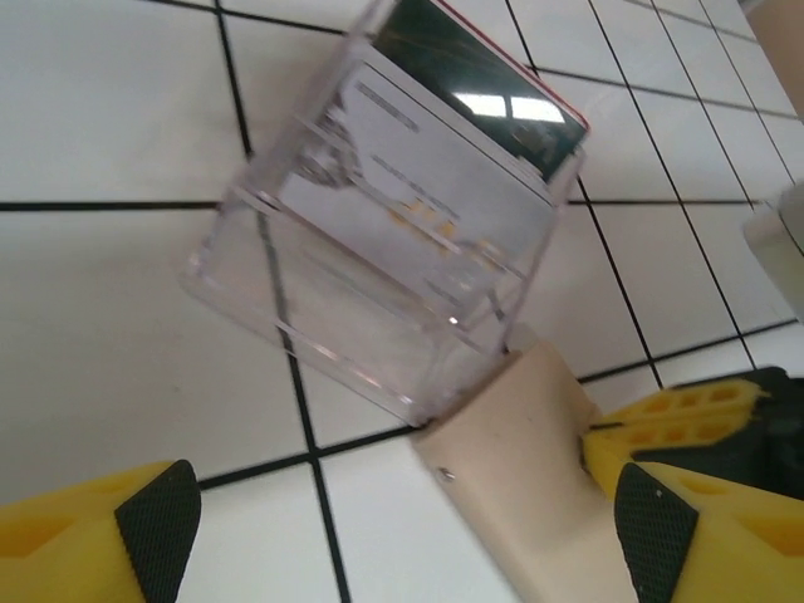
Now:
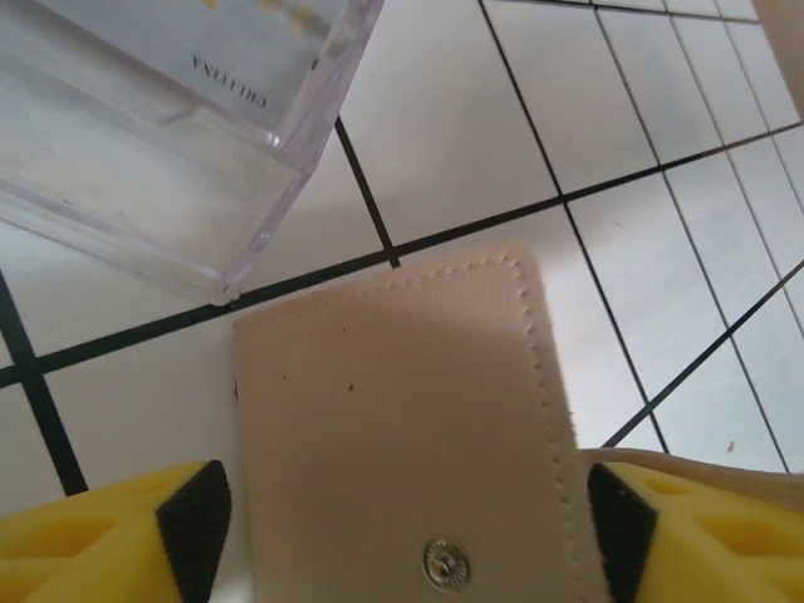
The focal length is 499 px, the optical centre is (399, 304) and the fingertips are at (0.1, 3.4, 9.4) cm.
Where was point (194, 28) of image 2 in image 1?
[430, 266]
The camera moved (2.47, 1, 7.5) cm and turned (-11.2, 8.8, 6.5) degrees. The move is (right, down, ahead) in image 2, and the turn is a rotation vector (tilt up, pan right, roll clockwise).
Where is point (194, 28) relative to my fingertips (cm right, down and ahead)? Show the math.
Match in image 1: (430, 266)
Lens distortion: small
Corrected for the turn = (430, 266) rotated by (11.2, -8.8, -6.5) degrees = (342, 166)
Disparity in x = 342 - 194 = 148 px
Pixels from centre = 342 - 399 = -57 px
Depth = (focal length * move right - pixels from centre * move ahead) / disparity = (499 * 2.47 - (-57) * 7.5) / 148 = (1232.53 - (-427.5)) / 148 = 1660.03 / 148 = 11.2 cm
Right of the camera = (x - centre x) * depth / focal length = (194 - 399) * 11.2 / 499 = -4.6 cm
Down from the camera = (y - centre y) * depth / focal length = (28 - 304) * 11.2 / 499 = -6.2 cm
Offset = (right, down, depth) - fingertips = (-4.6, -6.2, 11.2) - (0.1, 3.4, 9.4) = (-4.7, -9.6, 1.8) cm
Is that point where the fingertips would close? no
